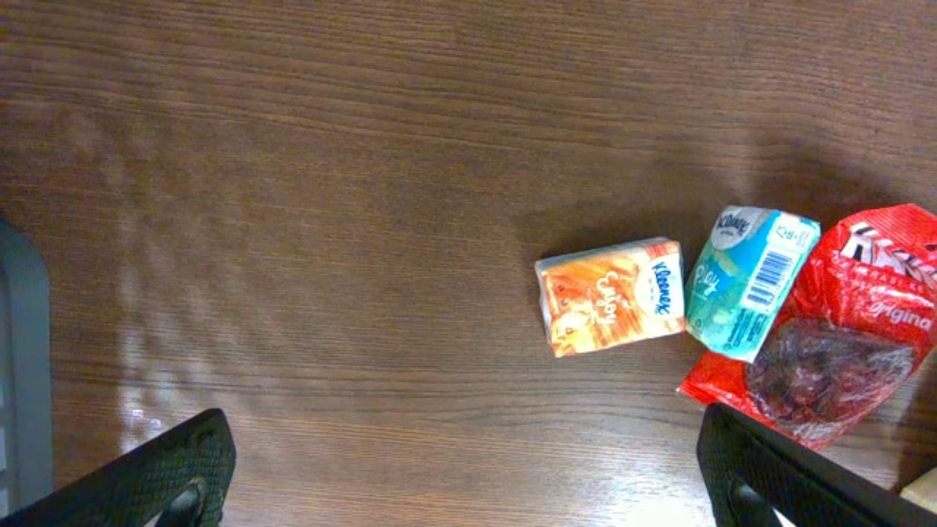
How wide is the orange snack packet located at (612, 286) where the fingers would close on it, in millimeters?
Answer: 54 mm, roughly.
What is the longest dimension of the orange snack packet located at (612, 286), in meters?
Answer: close to 0.077 m
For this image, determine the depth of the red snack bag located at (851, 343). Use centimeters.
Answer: Depth: 25.2 cm.
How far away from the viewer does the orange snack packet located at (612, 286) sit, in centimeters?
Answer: It's roughly 25.6 cm from the lens.
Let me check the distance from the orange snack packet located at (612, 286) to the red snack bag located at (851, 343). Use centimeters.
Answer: The distance is about 13.1 cm.
